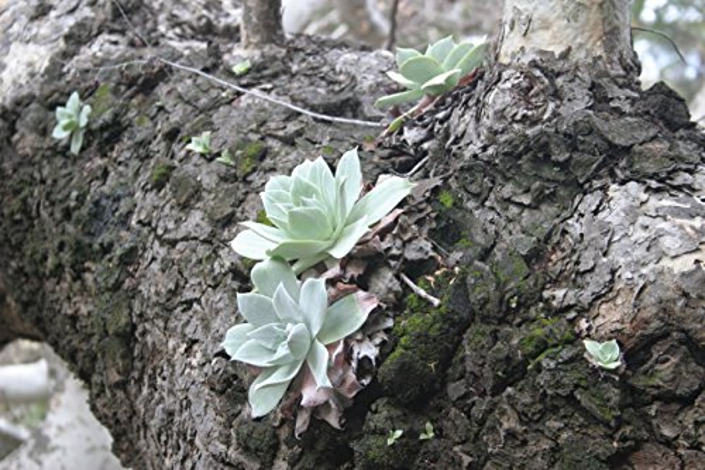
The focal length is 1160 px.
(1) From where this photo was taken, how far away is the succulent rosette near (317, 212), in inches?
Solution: 31.9 in
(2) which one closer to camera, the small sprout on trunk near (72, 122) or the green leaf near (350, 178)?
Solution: the green leaf
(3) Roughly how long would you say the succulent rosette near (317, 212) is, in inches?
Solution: 5.3 in
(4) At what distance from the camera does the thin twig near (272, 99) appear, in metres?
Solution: 1.006 m
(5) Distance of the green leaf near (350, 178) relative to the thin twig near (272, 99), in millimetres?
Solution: 189 mm
